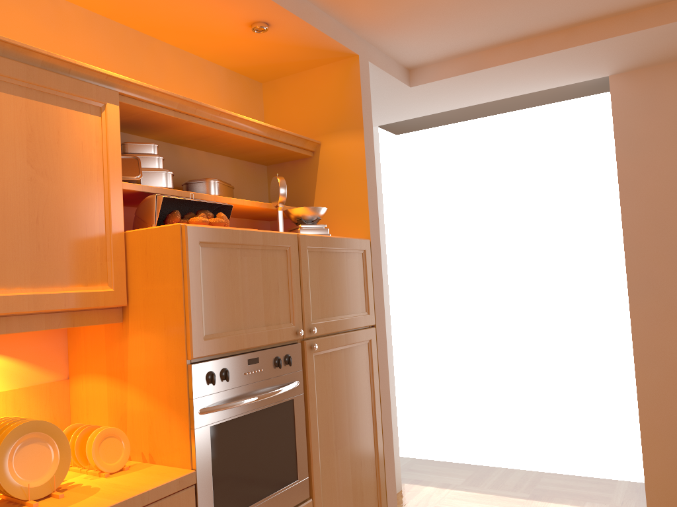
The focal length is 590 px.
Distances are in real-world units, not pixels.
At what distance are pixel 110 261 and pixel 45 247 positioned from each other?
0.72 ft

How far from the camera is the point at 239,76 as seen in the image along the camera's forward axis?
301 centimetres

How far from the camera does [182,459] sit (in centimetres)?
177

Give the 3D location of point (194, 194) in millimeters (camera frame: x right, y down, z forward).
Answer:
(-553, -227, 2246)

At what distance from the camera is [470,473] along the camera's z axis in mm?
4454

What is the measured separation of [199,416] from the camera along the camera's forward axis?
1776mm

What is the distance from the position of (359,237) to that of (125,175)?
1.18 meters

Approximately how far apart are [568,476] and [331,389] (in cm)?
272

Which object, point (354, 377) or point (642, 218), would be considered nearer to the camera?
point (354, 377)

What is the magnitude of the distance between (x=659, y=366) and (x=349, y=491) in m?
1.92

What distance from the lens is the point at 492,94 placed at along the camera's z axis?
3609 mm

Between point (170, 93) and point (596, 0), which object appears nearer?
point (170, 93)

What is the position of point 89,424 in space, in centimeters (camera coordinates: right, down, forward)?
(-85, 58, 200)

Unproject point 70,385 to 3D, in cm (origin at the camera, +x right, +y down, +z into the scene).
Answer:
(-94, 47, 206)

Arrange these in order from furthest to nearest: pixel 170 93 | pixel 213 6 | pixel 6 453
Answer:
pixel 213 6, pixel 170 93, pixel 6 453

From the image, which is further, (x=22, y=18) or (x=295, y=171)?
(x=295, y=171)

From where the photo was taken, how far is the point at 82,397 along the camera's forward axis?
2024 mm

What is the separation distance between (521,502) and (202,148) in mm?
3006

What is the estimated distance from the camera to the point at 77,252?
178 centimetres

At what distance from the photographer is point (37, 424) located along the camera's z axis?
1.61 metres

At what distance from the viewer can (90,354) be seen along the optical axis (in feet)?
6.58

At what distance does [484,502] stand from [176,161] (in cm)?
295

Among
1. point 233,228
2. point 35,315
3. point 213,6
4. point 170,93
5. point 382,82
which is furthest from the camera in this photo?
point 382,82
